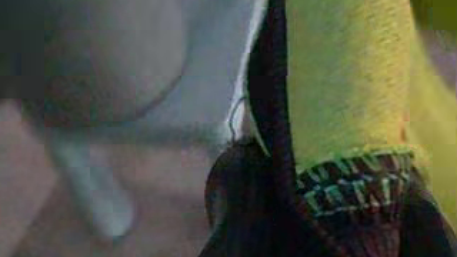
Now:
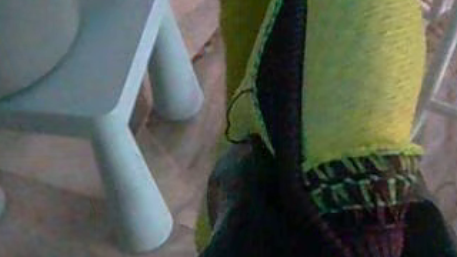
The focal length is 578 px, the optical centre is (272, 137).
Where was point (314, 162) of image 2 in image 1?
moved
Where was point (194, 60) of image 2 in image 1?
hidden
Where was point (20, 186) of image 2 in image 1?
[147, 196]
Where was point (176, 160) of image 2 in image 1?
hidden
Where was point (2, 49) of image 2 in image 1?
[123, 74]
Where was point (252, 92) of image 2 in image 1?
on the gripper
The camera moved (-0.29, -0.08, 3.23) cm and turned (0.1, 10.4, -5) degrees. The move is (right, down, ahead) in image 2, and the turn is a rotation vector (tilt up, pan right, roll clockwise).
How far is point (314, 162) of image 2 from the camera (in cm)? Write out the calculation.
Match in image 1: it moved, so can't triangulate
Depth ≈ 6.5 cm
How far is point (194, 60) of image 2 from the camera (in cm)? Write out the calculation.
Match in image 1: hidden, so can't triangulate
Depth ≈ 110.0 cm
